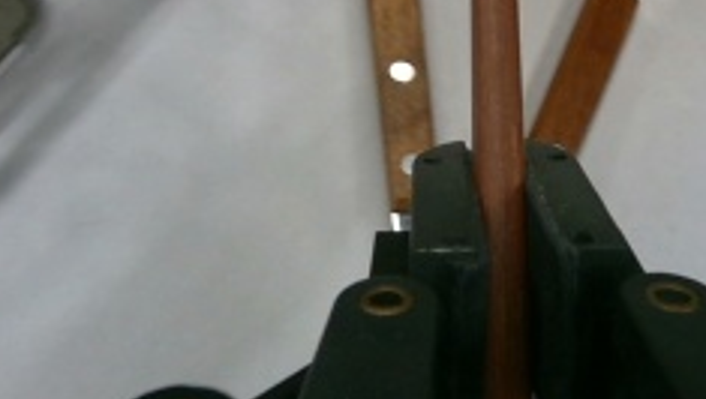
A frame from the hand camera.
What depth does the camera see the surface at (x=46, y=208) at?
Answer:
17.4 cm
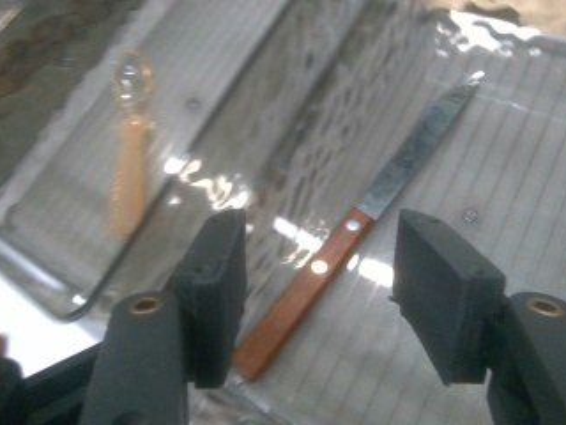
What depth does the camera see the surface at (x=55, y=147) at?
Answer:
26.6 cm
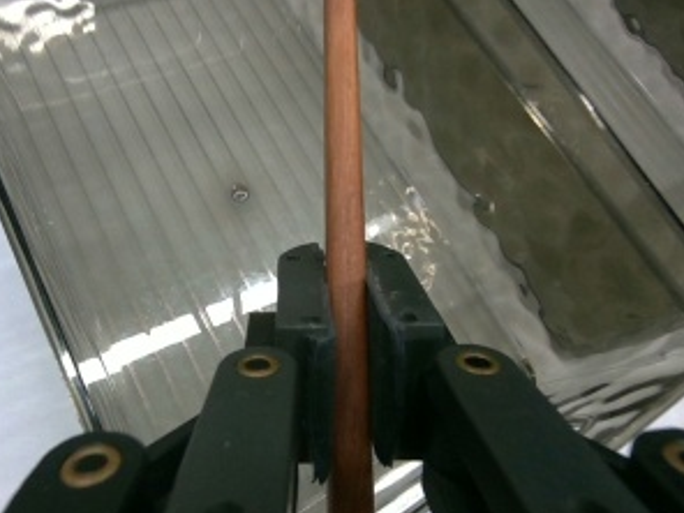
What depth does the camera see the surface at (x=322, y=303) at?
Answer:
8.6 cm
